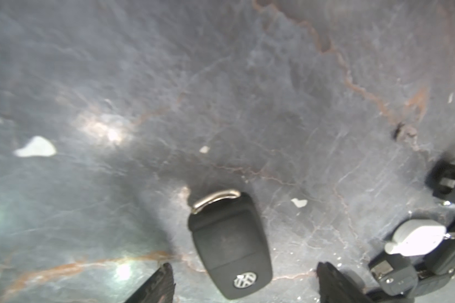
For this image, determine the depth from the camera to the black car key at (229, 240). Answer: 0.084 meters
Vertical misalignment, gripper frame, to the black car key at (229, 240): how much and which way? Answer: up by 0.022 meters
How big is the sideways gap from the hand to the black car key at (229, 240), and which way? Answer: left by 0.007 meters
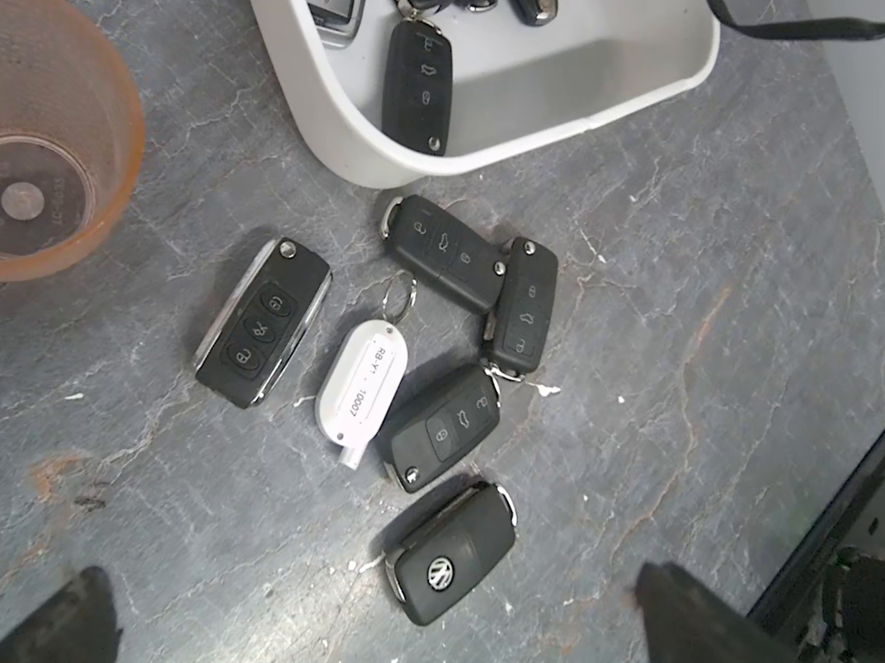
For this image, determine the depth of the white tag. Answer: 0.245 meters
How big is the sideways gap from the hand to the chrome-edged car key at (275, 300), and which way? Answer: left by 0.040 meters
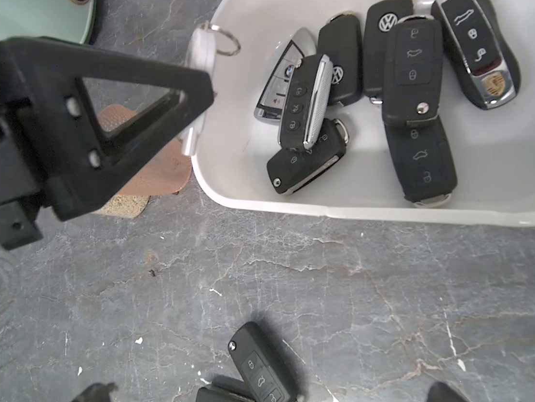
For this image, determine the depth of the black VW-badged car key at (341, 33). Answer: 0.243 meters
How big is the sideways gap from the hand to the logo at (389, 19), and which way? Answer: right by 0.081 meters
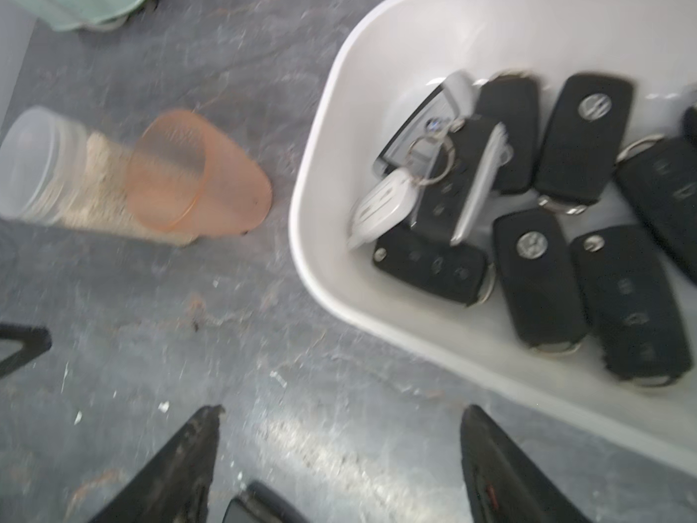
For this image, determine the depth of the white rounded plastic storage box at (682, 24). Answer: 0.141 meters
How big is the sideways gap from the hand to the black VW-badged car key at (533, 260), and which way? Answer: right by 0.098 meters
